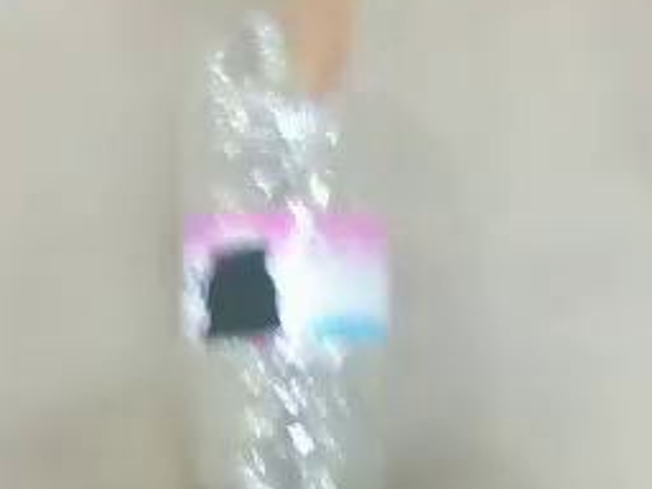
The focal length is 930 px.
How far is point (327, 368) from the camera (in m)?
0.25
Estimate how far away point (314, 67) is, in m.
0.24
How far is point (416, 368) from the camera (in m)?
0.28
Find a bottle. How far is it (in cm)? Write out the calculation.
Pixel: (283, 233)
Endpoints: (187, 329), (385, 329)
Span in the image = 385 - 187 = 198 px
True span ≈ 5.4 cm
Distance = focal length * true span / span in the image = 930 * 5.4 / 198 = 25.4 cm
